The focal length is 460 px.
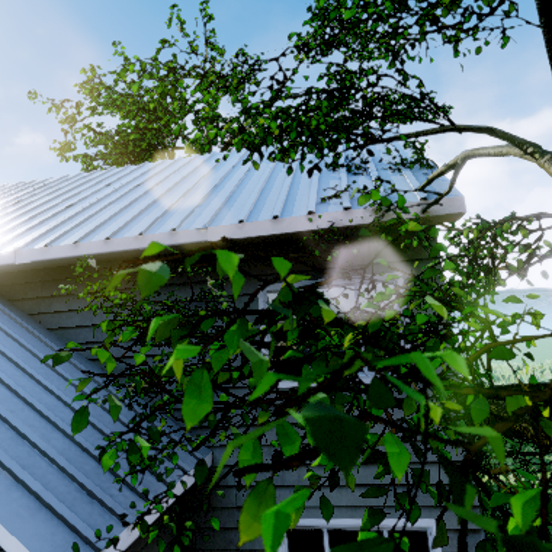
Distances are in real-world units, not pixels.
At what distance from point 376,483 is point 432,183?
3.95 metres

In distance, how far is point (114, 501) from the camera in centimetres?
443

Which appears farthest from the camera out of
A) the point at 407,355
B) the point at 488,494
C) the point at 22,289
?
the point at 22,289

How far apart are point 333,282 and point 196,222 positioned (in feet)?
6.86

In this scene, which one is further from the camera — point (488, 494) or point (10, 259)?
point (10, 259)

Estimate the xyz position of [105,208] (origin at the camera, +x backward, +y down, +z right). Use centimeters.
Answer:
(-833, -128, -314)

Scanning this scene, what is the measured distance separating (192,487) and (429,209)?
4.84 meters

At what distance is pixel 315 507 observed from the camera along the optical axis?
20.9ft

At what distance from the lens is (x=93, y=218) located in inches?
306

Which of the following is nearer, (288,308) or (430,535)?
(288,308)

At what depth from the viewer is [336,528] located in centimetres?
632

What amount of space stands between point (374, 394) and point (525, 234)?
3278mm

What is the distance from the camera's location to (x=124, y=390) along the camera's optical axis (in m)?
6.81

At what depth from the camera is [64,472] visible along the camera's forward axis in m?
4.44

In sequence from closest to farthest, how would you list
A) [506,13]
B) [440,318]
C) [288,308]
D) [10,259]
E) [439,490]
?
[288,308] < [439,490] < [506,13] < [440,318] < [10,259]

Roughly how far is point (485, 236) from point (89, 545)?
409cm

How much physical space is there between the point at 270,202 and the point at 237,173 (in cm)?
270

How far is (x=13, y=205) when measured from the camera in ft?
33.3

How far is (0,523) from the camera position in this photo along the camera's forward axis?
355 cm

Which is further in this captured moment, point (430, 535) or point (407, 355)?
point (430, 535)

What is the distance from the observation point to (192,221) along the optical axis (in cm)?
663

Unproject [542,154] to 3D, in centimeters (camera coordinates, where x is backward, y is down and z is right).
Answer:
(-369, -99, 212)

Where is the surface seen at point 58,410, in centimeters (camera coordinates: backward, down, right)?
(-534, 146, -245)
